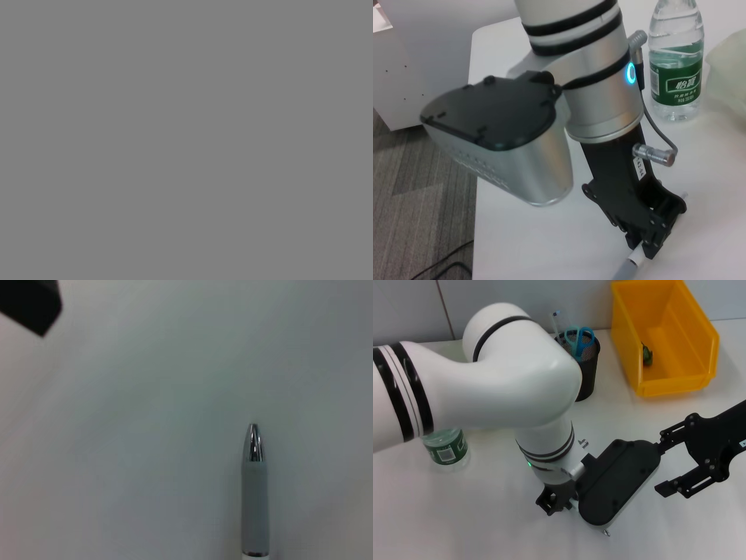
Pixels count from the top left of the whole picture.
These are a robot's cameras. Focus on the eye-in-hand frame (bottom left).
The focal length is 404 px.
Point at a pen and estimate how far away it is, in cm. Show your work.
Position in the image: (252, 497)
Endpoints: (241, 492), (267, 492)
Span in pixels = 267 − 241 = 26 px
True span ≈ 1.2 cm
Depth = focal length × true span / span in pixels = 404 × 1.2 / 26 = 18.6 cm
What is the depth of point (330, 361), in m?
0.186
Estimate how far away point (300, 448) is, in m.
0.187
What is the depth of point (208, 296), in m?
0.196
